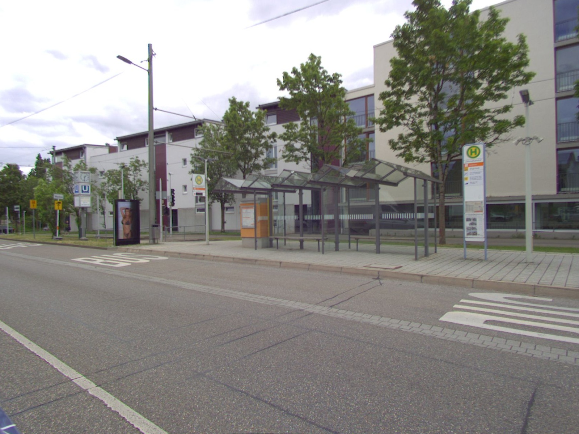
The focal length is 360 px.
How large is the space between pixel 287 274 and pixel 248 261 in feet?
7.44

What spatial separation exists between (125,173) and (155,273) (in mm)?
30365

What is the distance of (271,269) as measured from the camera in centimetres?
1024

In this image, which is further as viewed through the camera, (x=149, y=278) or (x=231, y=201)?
(x=231, y=201)

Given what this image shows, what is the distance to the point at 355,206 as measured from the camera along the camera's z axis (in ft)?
91.8

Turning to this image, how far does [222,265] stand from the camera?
37.0 feet

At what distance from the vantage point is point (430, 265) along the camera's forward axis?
30.7ft

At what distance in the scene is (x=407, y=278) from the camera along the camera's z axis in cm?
829

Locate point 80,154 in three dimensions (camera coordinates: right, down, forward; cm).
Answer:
(-2758, -799, 4570)

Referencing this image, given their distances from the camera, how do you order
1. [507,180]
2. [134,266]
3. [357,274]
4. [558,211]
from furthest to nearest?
[507,180], [558,211], [134,266], [357,274]

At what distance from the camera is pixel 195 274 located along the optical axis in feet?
32.3

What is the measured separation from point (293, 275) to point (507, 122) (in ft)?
40.8

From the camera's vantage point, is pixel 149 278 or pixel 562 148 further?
pixel 562 148

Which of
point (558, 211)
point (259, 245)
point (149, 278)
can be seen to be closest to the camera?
point (149, 278)

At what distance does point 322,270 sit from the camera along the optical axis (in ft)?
31.6

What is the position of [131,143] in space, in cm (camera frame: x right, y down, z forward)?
(-1831, -831, 4054)

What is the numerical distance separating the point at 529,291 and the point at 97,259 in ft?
46.1

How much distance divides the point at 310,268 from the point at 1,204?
5760 cm

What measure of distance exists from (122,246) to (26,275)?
8172 millimetres

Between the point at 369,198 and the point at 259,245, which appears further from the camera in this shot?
the point at 369,198

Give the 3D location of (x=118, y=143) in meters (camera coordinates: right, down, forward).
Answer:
(-20.37, -8.52, 41.65)

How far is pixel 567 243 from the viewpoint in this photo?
17.3 m

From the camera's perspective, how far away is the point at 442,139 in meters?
17.3
